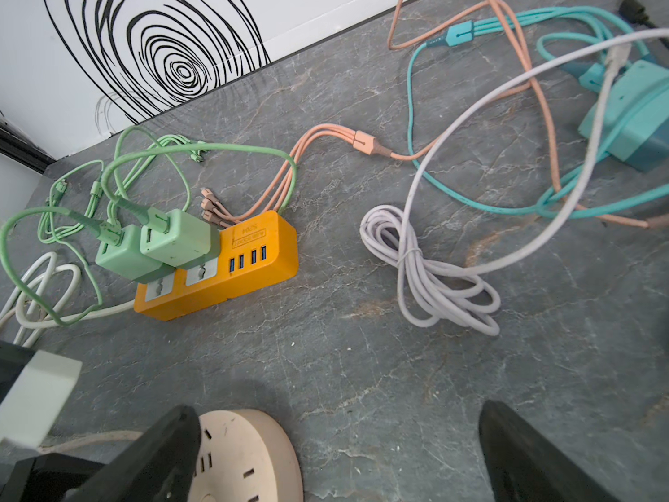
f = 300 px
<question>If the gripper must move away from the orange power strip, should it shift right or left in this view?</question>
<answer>right</answer>
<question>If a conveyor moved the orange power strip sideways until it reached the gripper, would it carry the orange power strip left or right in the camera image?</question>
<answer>right</answer>
